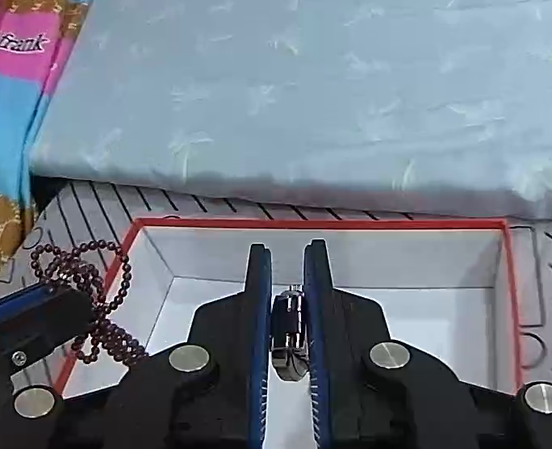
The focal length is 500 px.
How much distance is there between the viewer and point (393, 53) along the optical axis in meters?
0.42

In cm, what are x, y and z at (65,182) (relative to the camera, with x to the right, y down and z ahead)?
(-20.8, -3.5, 46.6)

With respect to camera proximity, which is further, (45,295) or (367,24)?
(367,24)

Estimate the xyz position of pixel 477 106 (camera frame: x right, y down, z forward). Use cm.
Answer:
(15.3, -8.6, 35.0)

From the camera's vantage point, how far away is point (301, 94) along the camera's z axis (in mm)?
409

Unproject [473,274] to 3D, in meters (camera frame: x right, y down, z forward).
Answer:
(0.120, 0.034, 0.290)

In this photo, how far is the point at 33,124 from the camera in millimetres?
471

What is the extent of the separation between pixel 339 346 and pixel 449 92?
1.079 ft

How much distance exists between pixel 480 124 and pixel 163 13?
42.9cm

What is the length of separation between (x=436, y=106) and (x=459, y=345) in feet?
0.60

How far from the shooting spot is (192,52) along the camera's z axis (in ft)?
1.63

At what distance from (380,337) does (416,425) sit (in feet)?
0.08

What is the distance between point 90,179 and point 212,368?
392 mm

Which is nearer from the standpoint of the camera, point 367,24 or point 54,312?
point 54,312

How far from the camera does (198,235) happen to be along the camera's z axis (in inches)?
12.37

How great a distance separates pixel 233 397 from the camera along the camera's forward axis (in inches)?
3.12

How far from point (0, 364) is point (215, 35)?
1.499 ft

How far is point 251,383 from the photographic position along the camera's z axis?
0.08 meters

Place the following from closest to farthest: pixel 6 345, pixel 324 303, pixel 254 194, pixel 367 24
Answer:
pixel 324 303 < pixel 6 345 < pixel 254 194 < pixel 367 24

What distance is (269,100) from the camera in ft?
1.36

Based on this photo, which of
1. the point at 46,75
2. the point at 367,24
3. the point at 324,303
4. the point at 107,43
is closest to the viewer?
the point at 324,303

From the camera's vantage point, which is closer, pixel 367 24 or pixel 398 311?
pixel 398 311

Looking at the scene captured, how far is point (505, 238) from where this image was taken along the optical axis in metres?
0.24
